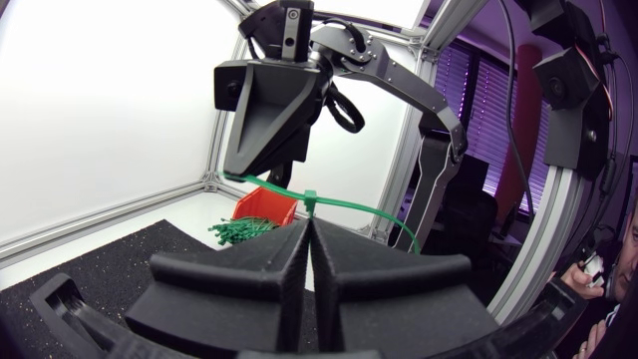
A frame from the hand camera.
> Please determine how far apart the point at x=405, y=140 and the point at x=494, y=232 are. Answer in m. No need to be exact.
It's about 1.32 m.
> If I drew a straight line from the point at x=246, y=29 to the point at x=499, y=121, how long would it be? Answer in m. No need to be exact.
roughly 2.98 m
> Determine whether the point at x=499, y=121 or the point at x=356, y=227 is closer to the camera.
It's the point at x=356, y=227.
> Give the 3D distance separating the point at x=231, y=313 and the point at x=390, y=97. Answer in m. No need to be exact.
approx 0.83 m
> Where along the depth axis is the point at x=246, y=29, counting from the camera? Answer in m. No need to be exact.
Close to 0.21 m.
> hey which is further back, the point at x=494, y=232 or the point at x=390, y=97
My answer is the point at x=494, y=232.
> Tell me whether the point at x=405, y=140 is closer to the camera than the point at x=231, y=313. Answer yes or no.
no
